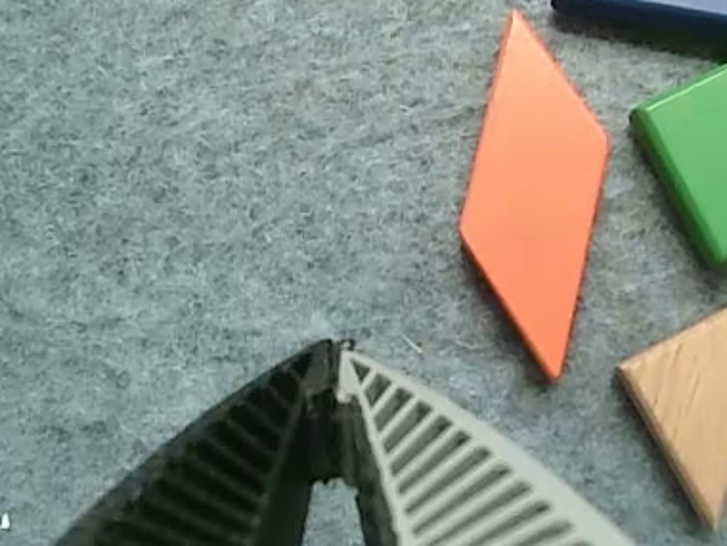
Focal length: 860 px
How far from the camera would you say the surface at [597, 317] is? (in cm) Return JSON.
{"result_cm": 17.5}
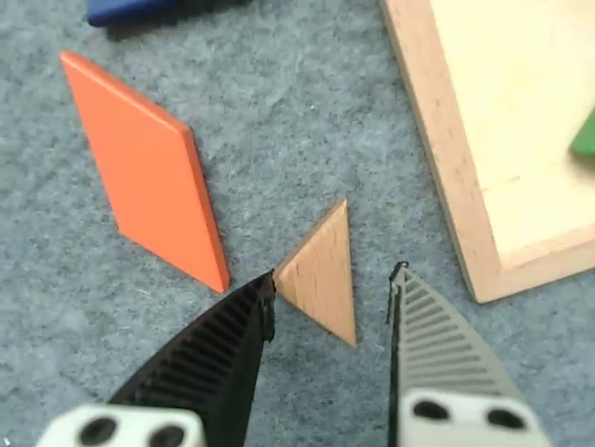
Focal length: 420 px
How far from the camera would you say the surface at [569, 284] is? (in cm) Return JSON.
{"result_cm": 13.0}
